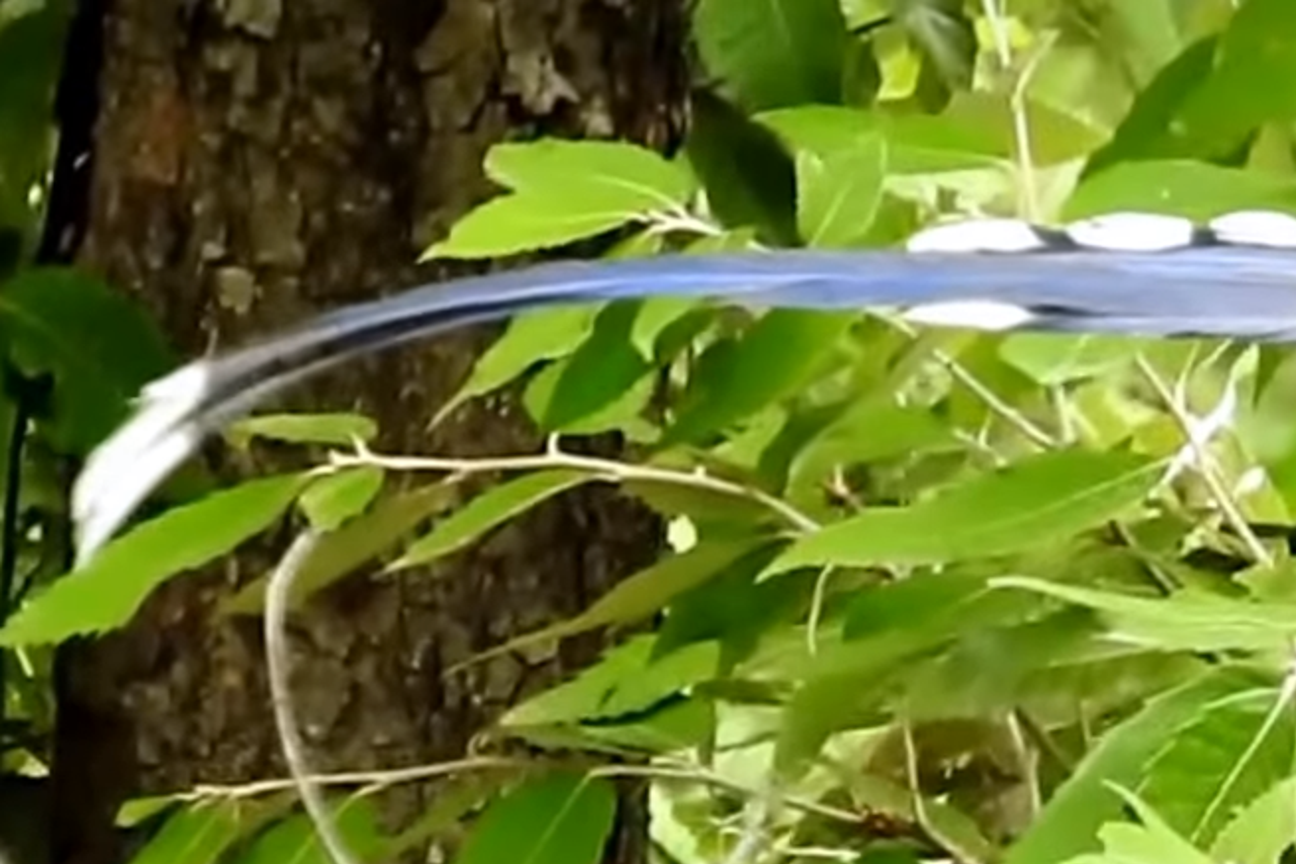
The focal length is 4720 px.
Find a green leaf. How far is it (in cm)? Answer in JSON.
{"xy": [986, 511], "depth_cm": 137.0}
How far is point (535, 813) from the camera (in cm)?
148.6
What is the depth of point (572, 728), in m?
1.507
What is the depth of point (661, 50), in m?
1.685
